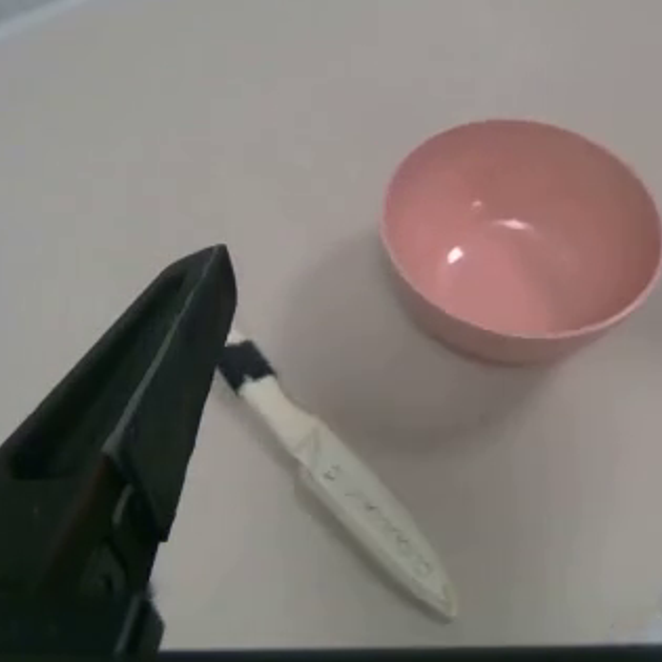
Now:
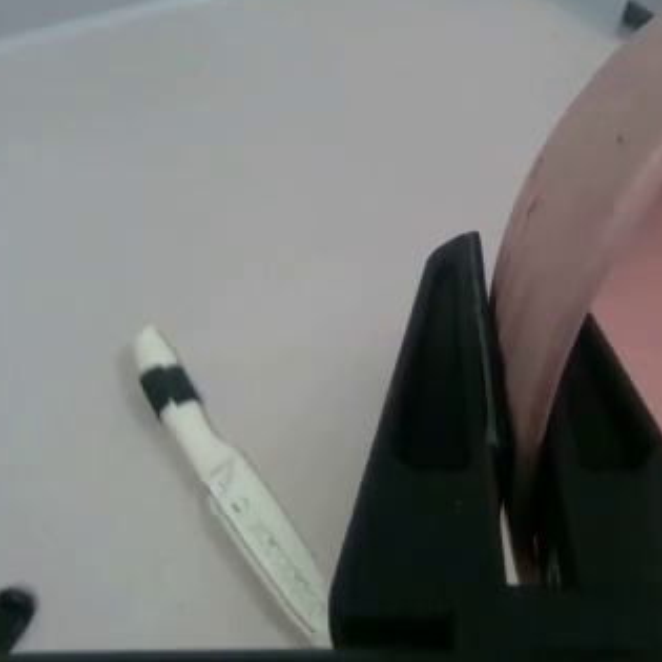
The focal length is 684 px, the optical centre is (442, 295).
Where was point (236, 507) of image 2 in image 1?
[329, 476]
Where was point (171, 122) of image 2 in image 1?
[194, 85]
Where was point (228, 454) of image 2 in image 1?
[311, 425]
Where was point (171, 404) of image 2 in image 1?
[247, 381]
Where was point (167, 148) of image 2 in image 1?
[194, 112]
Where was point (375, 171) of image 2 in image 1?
[410, 109]
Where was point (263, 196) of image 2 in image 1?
[301, 151]
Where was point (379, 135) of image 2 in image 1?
[409, 70]
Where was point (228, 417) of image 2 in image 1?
[304, 385]
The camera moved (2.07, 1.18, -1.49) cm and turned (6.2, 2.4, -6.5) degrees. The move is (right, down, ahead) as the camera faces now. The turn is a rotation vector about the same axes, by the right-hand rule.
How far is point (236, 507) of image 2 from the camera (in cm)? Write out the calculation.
Match in image 1: (329, 476)
Lens distortion: small
Corrected for the turn = (329, 476) rotated by (-6.2, -2.4, 6.5) degrees = (270, 543)
Shift in y = 543 - 507 = 36 px
Pixels from centre = 543 - 295 = 248 px
Depth = (focal length · move down - pixels from centre · move ahead) / shift = (684 · 1.18 - 248 · (-1.49)) / 36 = (807.12 - (-369.52)) / 36 = 1176.64 / 36 = 32.7 cm
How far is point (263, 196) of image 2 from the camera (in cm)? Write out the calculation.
Match in image 1: (301, 151)
Lens distortion: small
Corrected for the turn = (301, 151) rotated by (-6.2, -2.4, 6.5) degrees = (287, 209)
Shift in x = 287 - 263 = 24 px
Pixels from centre = 287 - 442 = -155 px
Depth = (focal length · move right - pixels from centre · move ahead) / shift = (684 · 2.07 - (-155) · (-1.49)) / 24 = (1415.88 - 230.95) / 24 = 1184.93 / 24 = 49.4 cm
